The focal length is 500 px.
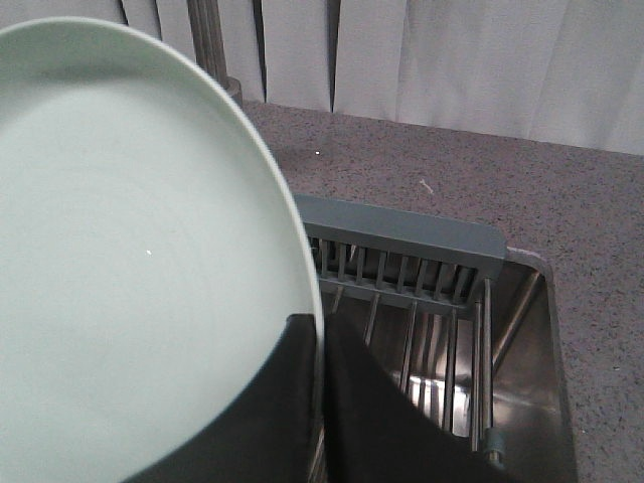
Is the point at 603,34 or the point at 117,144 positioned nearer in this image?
the point at 117,144

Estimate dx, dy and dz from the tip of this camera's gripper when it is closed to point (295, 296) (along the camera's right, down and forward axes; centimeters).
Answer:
(-0.7, -1.1, 1.4)

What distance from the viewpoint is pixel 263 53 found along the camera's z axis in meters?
0.548

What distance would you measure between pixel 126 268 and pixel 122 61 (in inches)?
2.47

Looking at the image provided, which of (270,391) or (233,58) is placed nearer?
(270,391)

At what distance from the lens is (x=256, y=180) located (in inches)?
5.50

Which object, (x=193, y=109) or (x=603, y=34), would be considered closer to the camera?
(x=193, y=109)

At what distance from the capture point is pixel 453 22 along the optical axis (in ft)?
1.567

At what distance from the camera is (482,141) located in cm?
53.2

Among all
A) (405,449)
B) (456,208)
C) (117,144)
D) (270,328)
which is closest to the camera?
(405,449)

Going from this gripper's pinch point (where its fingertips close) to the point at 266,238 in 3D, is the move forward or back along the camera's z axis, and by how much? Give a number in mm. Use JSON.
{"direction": "forward", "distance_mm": 19}

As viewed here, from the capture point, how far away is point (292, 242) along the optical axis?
130 mm

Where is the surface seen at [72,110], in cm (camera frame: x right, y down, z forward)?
(-8.0, -3.7, 16.3)

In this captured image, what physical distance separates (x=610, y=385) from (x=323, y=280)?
0.799ft

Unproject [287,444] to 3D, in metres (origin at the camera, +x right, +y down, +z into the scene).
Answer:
(-0.004, 0.029, 0.066)

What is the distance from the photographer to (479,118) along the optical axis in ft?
1.749

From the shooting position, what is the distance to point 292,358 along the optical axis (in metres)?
0.092

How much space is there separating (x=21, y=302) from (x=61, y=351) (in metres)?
0.022

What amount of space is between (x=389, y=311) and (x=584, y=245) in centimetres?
17.5

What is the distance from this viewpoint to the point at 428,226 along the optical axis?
428mm

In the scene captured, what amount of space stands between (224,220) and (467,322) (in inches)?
14.07

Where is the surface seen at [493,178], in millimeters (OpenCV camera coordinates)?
(169, -45, 483)

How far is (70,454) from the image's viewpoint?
0.153m

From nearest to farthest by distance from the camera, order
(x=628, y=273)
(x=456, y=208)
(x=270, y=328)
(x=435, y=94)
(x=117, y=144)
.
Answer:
(x=270, y=328) < (x=117, y=144) < (x=628, y=273) < (x=456, y=208) < (x=435, y=94)

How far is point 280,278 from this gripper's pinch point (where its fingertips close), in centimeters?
2.5

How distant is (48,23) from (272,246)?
0.089 m

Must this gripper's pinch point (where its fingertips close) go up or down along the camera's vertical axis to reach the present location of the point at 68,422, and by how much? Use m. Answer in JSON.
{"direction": "down", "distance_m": 0.032}
